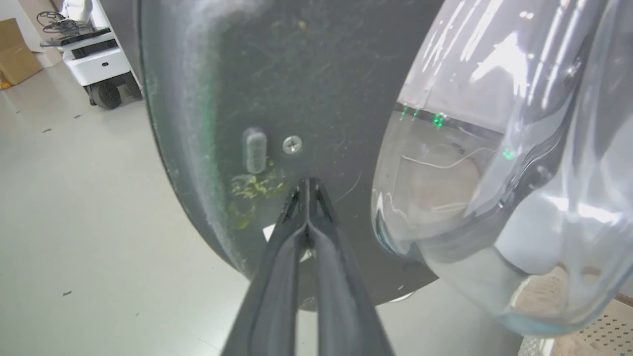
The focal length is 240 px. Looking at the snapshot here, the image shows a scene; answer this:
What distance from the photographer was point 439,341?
0.467 meters

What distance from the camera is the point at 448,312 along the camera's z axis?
0.504 m

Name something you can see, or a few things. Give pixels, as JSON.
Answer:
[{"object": "screw", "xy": [292, 144]}, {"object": "washing machine door", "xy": [306, 74]}]

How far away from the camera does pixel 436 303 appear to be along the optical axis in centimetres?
52.2
